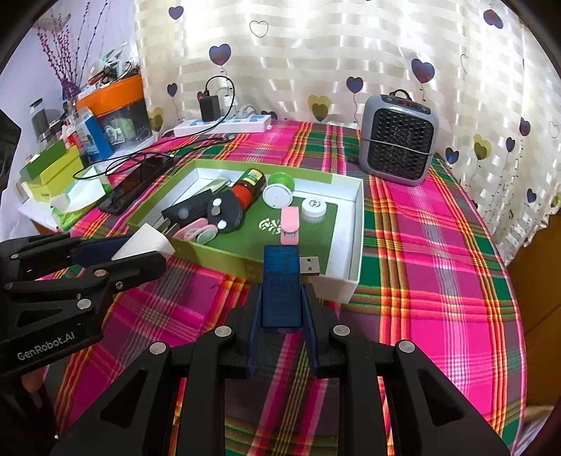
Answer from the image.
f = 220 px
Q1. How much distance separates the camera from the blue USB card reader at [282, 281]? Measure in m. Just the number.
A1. 0.117

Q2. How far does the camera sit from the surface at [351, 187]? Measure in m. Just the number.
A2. 0.249

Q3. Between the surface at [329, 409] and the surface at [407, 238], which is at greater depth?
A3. surface at [407, 238]

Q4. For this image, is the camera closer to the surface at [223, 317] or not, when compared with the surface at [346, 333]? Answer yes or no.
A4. No.

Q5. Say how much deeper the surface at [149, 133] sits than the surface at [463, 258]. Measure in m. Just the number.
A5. 0.328

